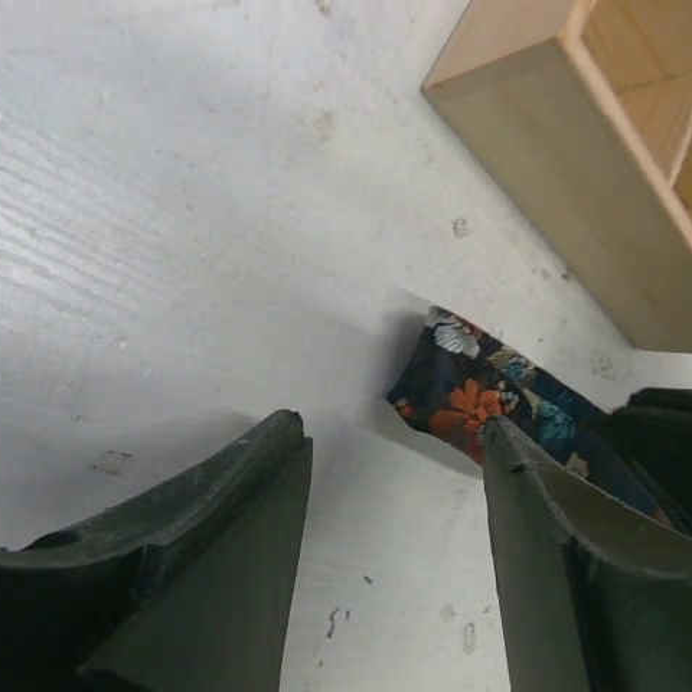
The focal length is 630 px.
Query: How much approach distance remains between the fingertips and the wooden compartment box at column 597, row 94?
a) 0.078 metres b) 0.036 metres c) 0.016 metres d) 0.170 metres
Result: a
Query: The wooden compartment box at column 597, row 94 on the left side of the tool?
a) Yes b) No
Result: b
